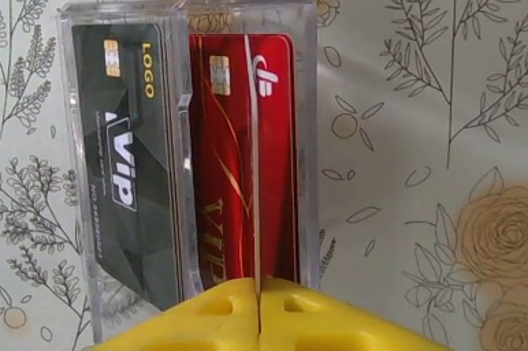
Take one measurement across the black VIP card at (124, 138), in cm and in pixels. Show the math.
Physical span ≈ 8.5 cm
Edge pixels: (117, 25), (134, 290)
Apparent span = sqrt((134 - 117)^2 + (290 - 25)^2) = 266 px
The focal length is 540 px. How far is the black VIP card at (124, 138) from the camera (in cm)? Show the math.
Depth = focal length * physical span / apparent span = 540 * 8.5 / 266 = 17.3 cm
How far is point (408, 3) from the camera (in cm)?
18.8
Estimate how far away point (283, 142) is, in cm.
13.5
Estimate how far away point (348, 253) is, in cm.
20.3
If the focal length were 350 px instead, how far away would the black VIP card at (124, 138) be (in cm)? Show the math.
Depth = focal length * physical span / apparent span = 350 * 8.5 / 266 = 11.2 cm
